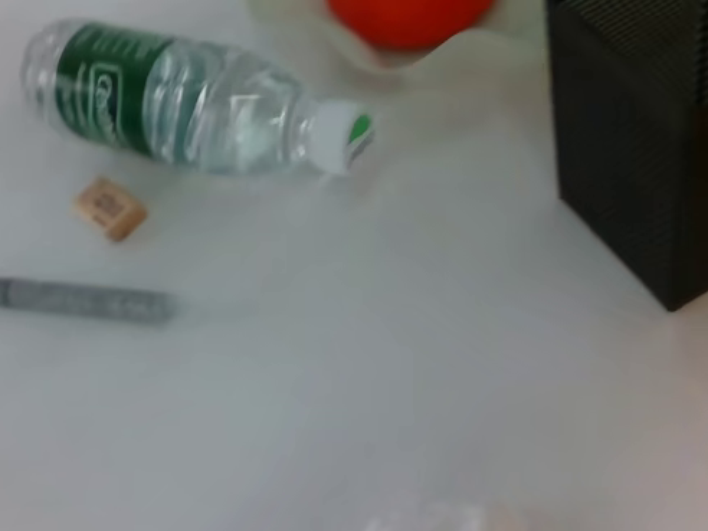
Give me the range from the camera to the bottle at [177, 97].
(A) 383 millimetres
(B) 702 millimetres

(A)

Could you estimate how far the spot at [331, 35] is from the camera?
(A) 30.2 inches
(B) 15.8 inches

(B)

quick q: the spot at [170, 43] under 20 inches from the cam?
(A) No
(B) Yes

(B)

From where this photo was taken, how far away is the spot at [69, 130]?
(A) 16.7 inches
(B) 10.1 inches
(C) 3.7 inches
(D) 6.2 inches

(A)

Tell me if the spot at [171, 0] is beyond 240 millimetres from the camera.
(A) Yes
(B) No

(A)

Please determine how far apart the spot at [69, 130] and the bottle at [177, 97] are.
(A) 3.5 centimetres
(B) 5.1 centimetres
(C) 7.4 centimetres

(C)

